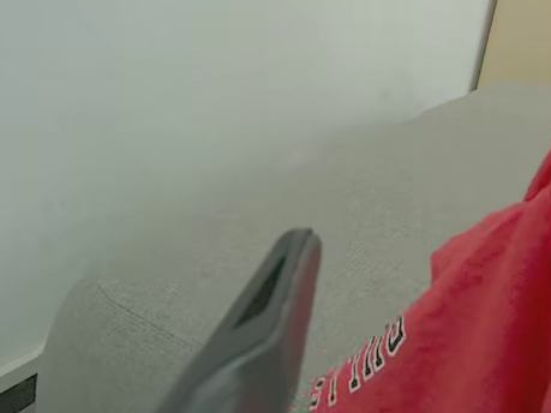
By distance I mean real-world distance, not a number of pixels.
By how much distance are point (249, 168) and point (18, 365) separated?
1.340ft

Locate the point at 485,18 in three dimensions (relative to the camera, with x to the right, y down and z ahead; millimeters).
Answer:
(569, -521, 1522)

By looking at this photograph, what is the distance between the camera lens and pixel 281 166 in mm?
1038

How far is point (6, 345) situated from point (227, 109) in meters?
0.400

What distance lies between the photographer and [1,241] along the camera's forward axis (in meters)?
0.695

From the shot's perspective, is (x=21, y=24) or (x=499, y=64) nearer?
(x=21, y=24)

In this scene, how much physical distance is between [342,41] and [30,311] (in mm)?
643

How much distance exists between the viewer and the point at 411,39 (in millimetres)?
1240

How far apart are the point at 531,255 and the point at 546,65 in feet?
4.969

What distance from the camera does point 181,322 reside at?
44.0 cm

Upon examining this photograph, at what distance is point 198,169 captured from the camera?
889 millimetres

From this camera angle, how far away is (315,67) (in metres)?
1.014

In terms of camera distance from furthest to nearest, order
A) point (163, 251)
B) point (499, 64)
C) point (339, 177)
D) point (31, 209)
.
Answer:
point (499, 64) > point (31, 209) > point (339, 177) > point (163, 251)

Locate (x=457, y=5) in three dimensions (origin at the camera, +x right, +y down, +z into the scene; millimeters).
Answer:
(440, -496, 1369)

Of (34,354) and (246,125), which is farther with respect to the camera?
(246,125)

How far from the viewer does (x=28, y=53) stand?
2.098ft

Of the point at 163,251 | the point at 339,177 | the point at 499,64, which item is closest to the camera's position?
the point at 163,251

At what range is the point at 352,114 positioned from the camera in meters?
1.169

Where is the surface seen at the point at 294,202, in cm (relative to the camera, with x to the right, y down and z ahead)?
(1.9, -0.4, 55.3)

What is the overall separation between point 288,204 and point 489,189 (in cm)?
20.5

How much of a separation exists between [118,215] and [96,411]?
1.240 ft

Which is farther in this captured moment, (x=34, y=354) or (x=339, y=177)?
(x=34, y=354)

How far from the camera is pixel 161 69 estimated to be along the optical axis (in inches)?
30.26
